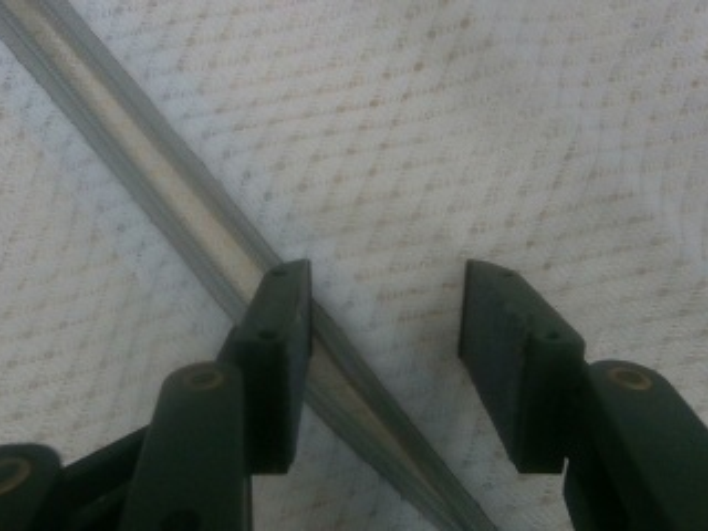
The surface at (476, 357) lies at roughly 9 centimetres from the camera.
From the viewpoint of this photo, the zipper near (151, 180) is 12 centimetres away.
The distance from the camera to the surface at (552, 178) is 12 centimetres.
